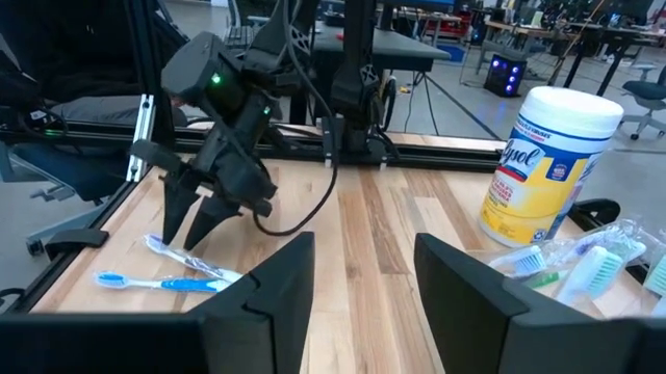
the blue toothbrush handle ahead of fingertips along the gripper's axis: 21.0 centimetres
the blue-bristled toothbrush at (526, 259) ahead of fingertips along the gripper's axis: 10.7 centimetres
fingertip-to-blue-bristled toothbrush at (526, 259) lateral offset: 12.4 centimetres to the right
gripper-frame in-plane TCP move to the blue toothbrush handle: 17.9 centimetres to the left; 17.3 centimetres down
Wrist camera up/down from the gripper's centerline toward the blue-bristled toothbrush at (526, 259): down
